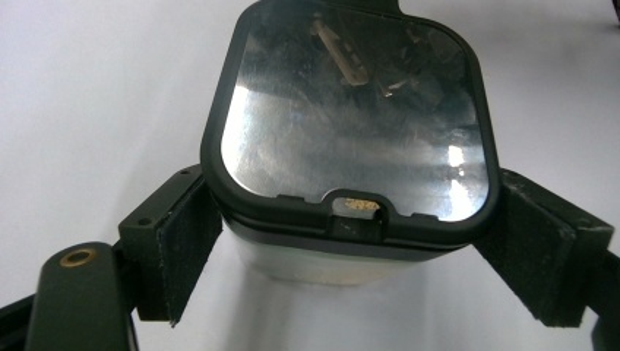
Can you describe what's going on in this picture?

Two black gripper fingers are on either side of a container with a shiny, black-rimmed lid, over a plain pale surface.

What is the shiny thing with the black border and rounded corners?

It looks like the lid of a container, with a black rim around a shiny panel.

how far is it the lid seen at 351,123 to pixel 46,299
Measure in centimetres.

6.7cm

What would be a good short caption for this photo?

Black-rimmed container between gripper fingers

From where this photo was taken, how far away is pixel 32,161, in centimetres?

15.6cm

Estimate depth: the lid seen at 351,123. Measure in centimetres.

7.4cm

